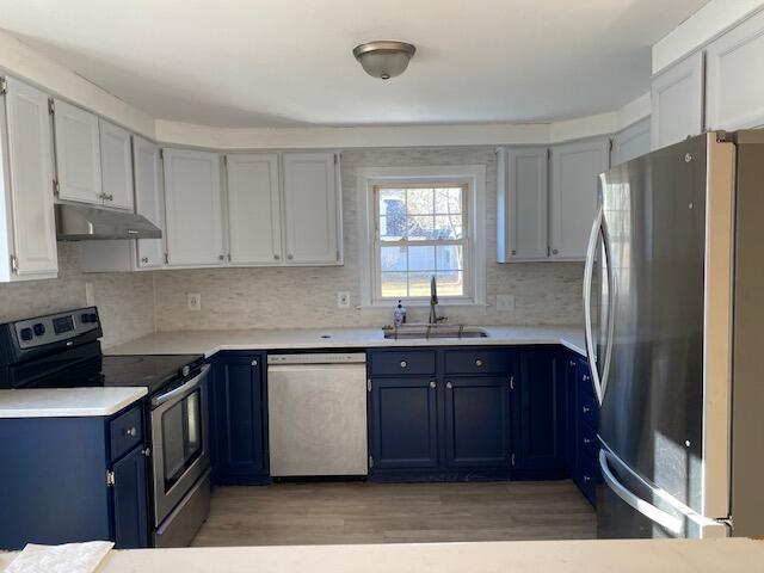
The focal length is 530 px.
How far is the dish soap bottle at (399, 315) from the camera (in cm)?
375.4
